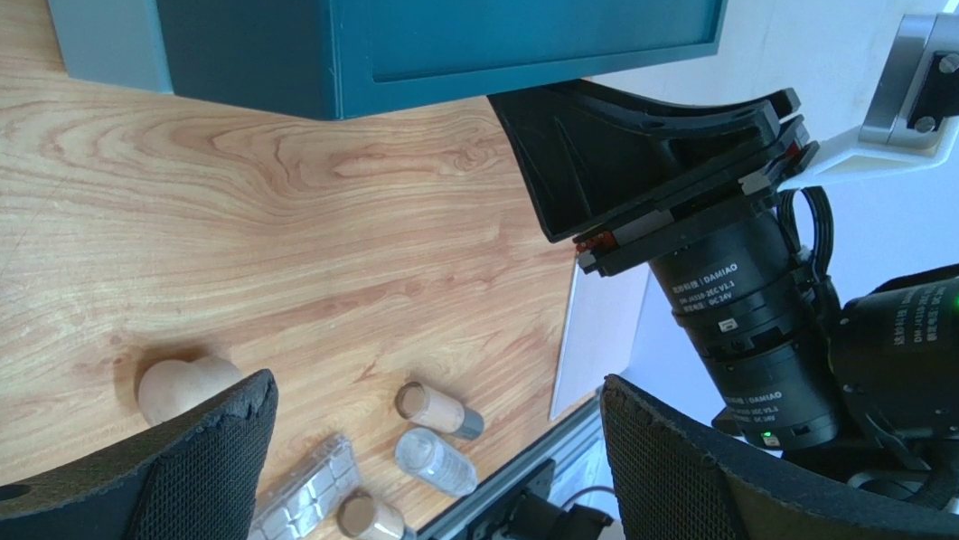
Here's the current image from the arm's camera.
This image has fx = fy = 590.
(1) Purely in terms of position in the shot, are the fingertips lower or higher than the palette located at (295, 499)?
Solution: higher
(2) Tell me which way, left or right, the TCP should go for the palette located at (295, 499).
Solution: left
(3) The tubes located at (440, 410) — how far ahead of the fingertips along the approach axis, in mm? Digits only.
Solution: 170
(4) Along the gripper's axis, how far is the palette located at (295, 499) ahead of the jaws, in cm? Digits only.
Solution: 7.7
